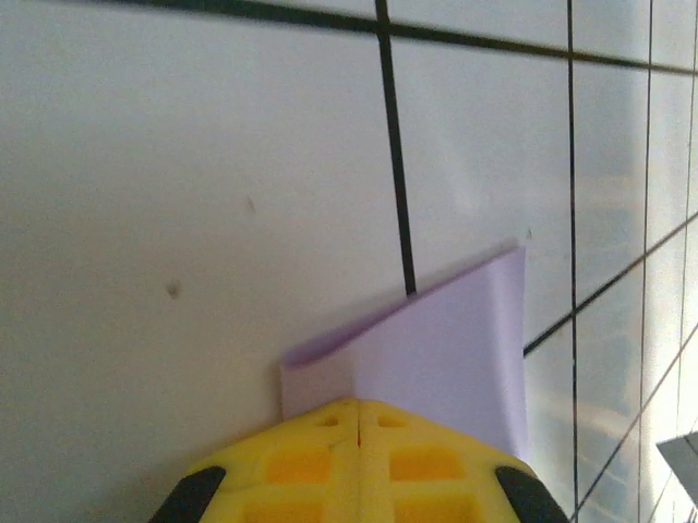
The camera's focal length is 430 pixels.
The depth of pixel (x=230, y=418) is 77 mm.
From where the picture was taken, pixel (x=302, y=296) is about 85 mm away.
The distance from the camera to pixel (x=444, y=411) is 121 mm.
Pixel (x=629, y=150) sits 209 mm from the camera.
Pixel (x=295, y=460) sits 72 mm from the camera.
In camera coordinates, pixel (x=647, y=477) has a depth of 290 mm.
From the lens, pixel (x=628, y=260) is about 222 mm away.
